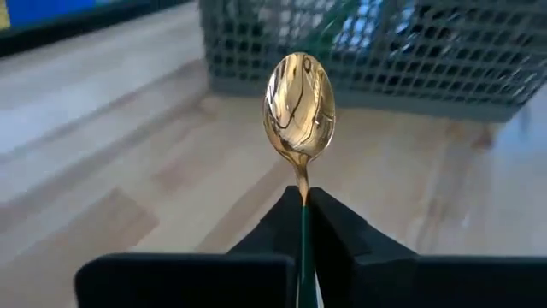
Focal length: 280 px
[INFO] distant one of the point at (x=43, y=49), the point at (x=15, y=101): point at (x=43, y=49)
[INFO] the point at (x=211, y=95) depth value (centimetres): 29.6
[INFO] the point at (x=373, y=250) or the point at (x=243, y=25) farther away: point at (x=243, y=25)
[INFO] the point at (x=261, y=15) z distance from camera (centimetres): 23.9
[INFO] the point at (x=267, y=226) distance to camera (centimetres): 7.3
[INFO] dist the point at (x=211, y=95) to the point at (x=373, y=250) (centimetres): 26.7
